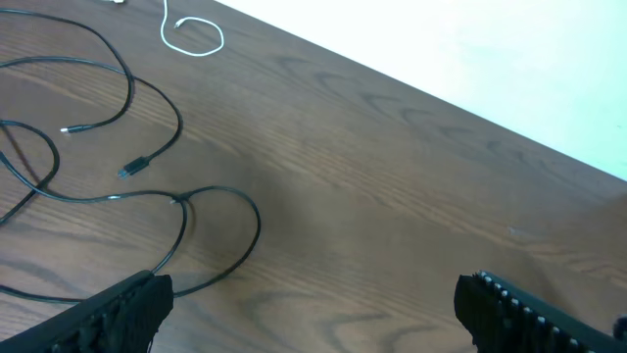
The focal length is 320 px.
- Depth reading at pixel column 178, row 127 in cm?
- Roughly 49.7 cm.
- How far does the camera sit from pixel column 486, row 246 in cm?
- Roughly 60.4 cm.
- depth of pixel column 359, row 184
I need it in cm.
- Roughly 56.8 cm.
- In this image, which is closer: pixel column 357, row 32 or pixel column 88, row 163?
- Pixel column 88, row 163.
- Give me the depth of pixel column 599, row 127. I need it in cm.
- Roughly 77.9 cm.
